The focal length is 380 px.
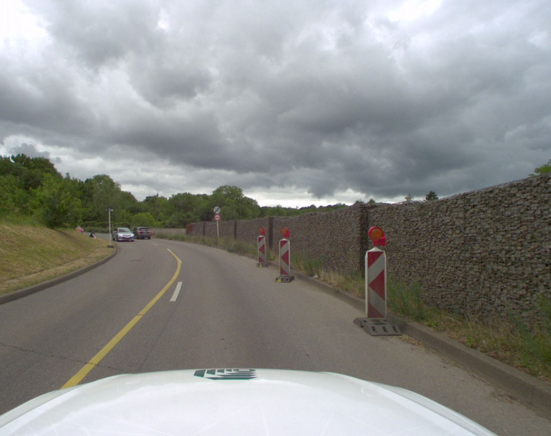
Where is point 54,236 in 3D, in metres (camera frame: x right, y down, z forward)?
(-12.42, 0.99, 19.42)

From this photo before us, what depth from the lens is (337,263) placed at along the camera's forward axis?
11377 mm

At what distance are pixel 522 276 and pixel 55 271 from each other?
42.1ft

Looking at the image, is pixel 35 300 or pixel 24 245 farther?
pixel 24 245

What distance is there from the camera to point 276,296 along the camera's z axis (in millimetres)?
8435

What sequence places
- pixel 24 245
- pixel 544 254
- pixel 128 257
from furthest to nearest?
pixel 128 257 > pixel 24 245 > pixel 544 254

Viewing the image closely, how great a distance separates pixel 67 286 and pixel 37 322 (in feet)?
14.5

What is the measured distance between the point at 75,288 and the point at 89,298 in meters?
1.94

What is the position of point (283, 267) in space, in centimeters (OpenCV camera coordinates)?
(14, 145, 1135)

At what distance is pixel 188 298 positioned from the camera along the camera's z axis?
26.7 ft

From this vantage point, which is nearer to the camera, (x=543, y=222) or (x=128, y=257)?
(x=543, y=222)

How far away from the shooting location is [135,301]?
7622 mm

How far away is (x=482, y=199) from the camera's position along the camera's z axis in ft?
19.3

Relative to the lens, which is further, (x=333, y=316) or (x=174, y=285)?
(x=174, y=285)

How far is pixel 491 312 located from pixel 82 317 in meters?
6.27

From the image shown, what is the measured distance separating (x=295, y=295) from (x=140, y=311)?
3.52 m

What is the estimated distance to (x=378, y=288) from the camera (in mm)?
6044

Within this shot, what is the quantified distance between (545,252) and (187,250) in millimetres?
22395

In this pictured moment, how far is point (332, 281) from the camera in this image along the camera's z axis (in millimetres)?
9681

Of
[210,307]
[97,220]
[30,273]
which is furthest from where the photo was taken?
[97,220]

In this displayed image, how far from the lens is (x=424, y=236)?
7307 millimetres

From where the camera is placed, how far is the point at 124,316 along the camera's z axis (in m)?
6.39

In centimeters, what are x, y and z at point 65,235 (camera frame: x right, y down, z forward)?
(-1405, 112, 2323)
